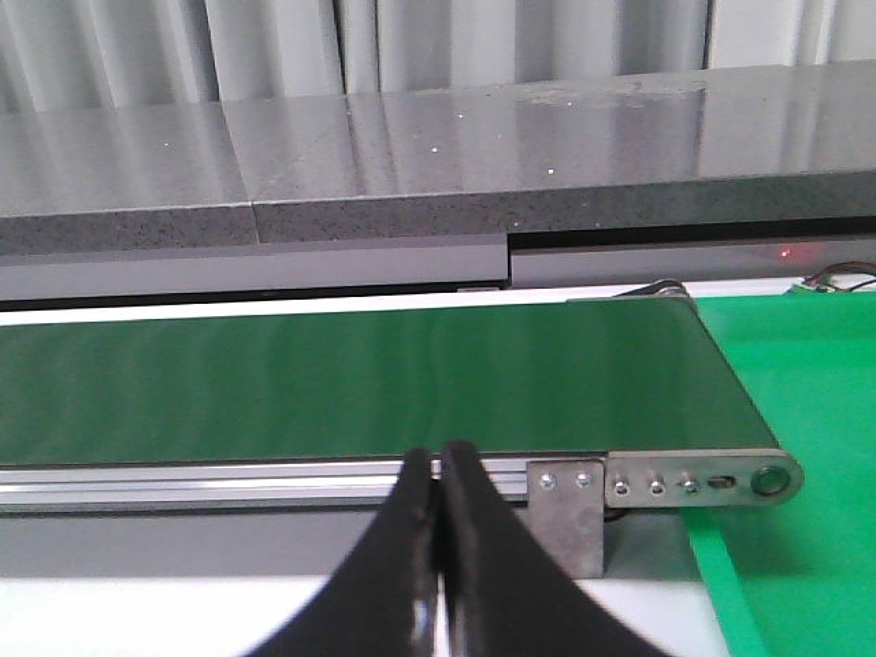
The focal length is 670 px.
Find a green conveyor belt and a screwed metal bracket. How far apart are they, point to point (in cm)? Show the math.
Green conveyor belt: pixel (801, 352), depth ≈ 47.8 cm
Screwed metal bracket: pixel (567, 498), depth ≈ 30.2 cm
Difference across the image ≈ 20.6 cm
Depth difference = 47.8 − 30.2 = 17.6 cm
Distance = √(difference across the image² + depth difference²) = √(20.6² + 17.6²) = 27.1 cm
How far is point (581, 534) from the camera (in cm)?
31.1
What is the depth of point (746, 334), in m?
0.495
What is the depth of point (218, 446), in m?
0.320
